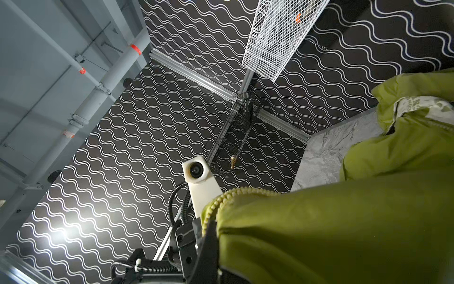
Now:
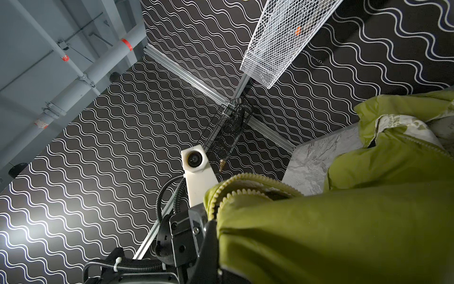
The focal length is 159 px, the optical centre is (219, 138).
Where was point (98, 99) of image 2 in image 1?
[112, 109]
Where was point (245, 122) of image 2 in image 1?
[254, 115]
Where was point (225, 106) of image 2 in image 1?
[233, 102]
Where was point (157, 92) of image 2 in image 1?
[166, 95]
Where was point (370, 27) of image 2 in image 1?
[383, 1]
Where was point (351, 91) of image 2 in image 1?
[367, 73]
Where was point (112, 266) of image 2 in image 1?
[133, 267]
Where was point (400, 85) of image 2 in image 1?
[425, 61]
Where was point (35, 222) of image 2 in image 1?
[71, 224]
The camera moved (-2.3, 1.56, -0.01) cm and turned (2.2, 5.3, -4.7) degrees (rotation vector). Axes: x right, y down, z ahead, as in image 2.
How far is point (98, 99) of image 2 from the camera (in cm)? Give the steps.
Match in image 1: (112, 109)
Lens distortion: small
Without the rotation = (112, 109) rotated by (-2.2, -5.3, 4.7) degrees = (93, 104)
Disparity in x = 93 - 98 = -5 px, too small to triangulate
Estimated depth ≈ 74.4 cm
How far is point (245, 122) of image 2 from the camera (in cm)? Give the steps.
Match in image 1: (254, 115)
Lens distortion: small
Without the rotation = (254, 115) rotated by (-2.2, -5.3, 4.7) degrees = (240, 124)
Disparity in x = 240 - 245 = -5 px, too small to triangulate
Estimated depth ≈ 80.2 cm
